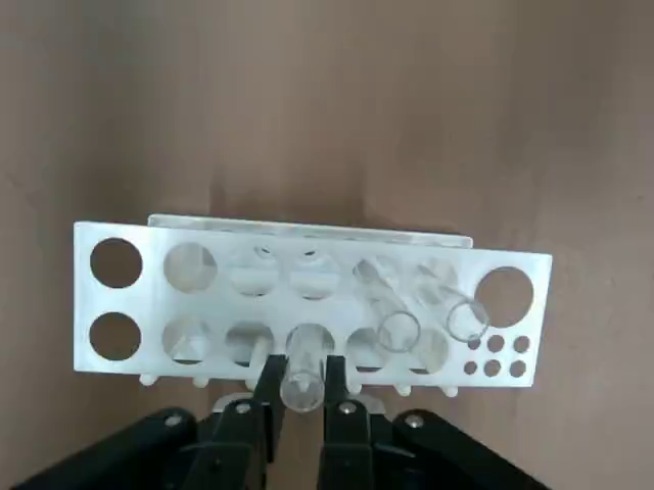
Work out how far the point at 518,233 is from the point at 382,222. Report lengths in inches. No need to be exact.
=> 4 in
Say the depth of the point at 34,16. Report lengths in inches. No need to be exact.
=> 10 in
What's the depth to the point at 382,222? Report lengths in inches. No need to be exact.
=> 11 in
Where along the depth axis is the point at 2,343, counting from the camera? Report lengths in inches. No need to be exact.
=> 11 in
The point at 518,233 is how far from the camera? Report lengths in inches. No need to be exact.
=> 11 in
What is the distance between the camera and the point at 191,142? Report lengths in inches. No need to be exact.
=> 10 in
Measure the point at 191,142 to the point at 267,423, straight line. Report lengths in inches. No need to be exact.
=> 8 in
